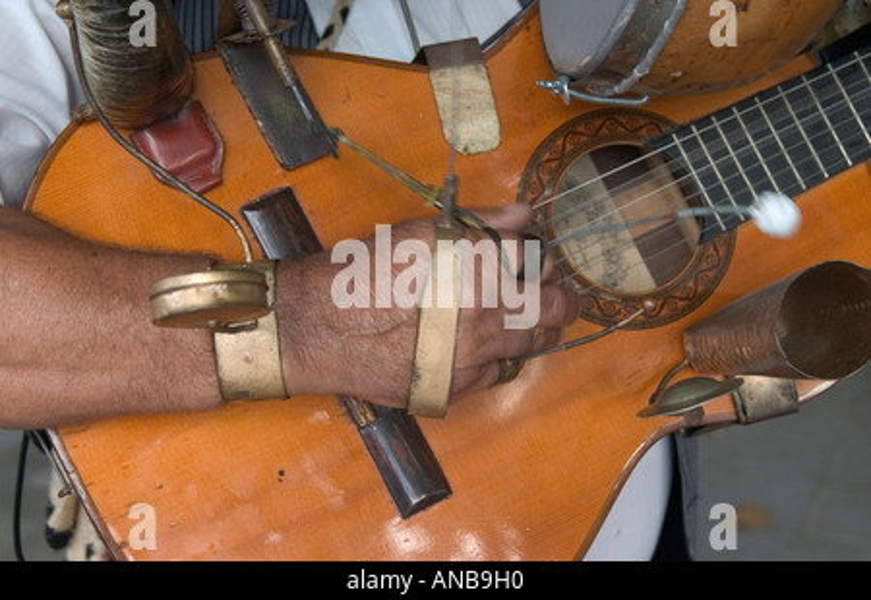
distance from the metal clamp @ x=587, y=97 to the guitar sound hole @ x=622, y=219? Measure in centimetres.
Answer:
~10.0 centimetres
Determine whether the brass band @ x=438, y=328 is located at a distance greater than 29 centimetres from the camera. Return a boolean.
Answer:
True
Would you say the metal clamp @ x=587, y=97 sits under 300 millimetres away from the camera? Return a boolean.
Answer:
False
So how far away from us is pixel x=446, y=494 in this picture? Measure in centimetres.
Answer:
~72.1 centimetres
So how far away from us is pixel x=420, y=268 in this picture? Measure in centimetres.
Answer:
~67.6 centimetres
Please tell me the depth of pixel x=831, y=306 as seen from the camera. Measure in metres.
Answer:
~0.708 metres
